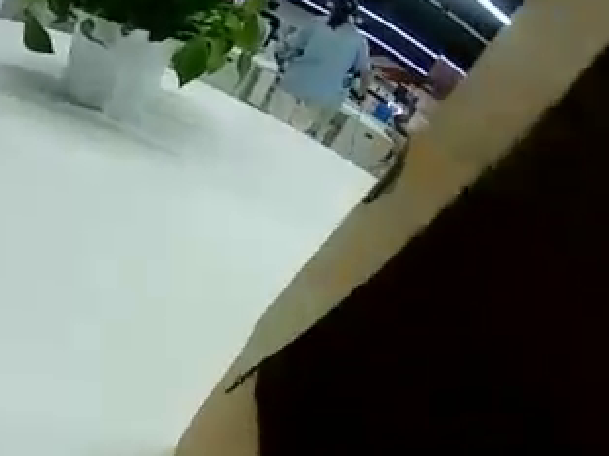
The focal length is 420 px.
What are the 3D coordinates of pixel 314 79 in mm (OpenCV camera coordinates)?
(96, -998, 2636)

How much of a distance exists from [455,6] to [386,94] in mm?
1870

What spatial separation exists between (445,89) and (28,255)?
3222 millimetres

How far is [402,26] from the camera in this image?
17.098 ft

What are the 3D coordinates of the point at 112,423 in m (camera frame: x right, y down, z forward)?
(-0.091, 0.092, 0.165)

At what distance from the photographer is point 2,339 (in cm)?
16.4

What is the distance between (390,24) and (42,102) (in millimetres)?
5775

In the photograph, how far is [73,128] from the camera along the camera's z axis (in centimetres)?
41.6

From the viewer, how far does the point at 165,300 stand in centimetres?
26.2

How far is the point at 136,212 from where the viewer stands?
33.4 centimetres

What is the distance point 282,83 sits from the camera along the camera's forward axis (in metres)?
2.715

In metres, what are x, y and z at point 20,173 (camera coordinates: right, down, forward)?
(-0.235, -0.061, 0.291)

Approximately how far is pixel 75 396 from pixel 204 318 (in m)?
0.114

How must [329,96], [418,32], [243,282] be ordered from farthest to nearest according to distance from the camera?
[418,32], [329,96], [243,282]

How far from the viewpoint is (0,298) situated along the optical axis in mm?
184

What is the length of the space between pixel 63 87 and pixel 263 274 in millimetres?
416

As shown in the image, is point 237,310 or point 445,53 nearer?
point 237,310

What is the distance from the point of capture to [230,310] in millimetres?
293

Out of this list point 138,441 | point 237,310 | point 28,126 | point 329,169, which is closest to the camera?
point 138,441

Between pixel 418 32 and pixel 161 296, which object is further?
pixel 418 32

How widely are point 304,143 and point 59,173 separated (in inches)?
27.06

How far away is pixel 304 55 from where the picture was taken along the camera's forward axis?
2.579 m

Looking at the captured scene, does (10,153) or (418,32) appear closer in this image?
(10,153)
